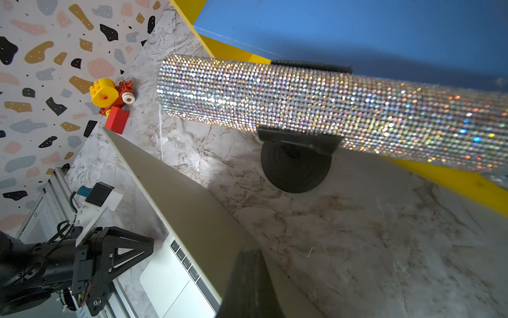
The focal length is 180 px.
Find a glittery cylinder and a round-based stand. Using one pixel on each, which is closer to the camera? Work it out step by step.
Glittery cylinder: pixel (422, 123), depth ≈ 8.3 cm
Round-based stand: pixel (295, 168), depth ≈ 27.7 cm
Comparison: 8.3 < 27.7
Answer: glittery cylinder
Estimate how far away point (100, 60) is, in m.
0.497
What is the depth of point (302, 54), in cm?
17.4
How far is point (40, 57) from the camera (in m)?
0.415
